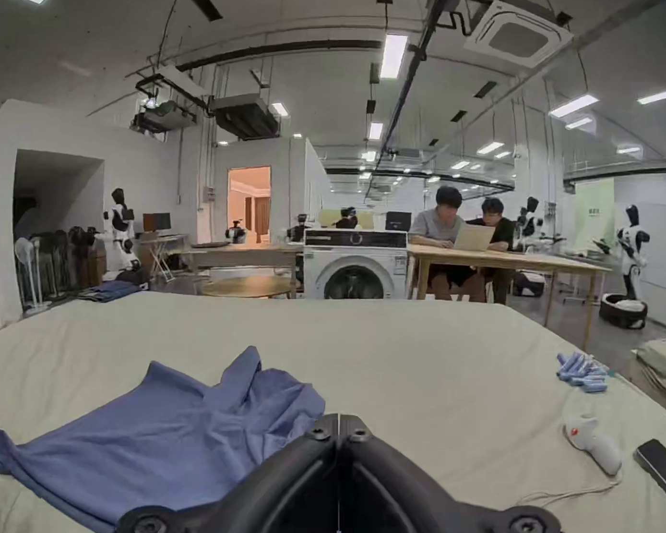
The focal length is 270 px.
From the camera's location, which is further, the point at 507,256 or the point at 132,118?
the point at 132,118

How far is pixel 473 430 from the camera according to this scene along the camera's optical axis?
0.319 meters

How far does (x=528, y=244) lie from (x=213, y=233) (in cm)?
667.1

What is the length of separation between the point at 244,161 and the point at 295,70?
2829 millimetres

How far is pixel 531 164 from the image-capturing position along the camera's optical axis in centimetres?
508.9

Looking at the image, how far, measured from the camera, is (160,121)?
4705mm

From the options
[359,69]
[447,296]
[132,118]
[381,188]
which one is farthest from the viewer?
[381,188]

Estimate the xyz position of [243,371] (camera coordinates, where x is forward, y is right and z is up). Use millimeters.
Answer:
(436, -158, -181)

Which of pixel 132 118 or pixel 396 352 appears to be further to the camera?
pixel 132 118

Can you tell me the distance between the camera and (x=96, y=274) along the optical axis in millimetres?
3620

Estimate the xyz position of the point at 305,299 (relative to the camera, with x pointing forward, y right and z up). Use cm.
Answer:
(109.5, -11.2, -13.4)

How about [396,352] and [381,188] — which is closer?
[396,352]

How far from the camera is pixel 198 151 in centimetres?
559.0

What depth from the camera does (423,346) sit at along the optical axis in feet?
2.082

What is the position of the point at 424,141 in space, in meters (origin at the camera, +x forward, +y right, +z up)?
(8.107, 2.943, 4.157)

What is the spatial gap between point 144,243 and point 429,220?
4557mm

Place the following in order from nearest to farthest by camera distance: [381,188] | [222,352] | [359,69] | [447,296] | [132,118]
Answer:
[222,352], [447,296], [132,118], [359,69], [381,188]

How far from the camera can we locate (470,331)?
0.738 metres

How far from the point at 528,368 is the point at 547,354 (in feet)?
0.449

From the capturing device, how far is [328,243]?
1.524 meters

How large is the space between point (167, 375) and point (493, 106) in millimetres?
7798

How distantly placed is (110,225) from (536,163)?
8350 millimetres

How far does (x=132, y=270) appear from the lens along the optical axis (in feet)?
10.559
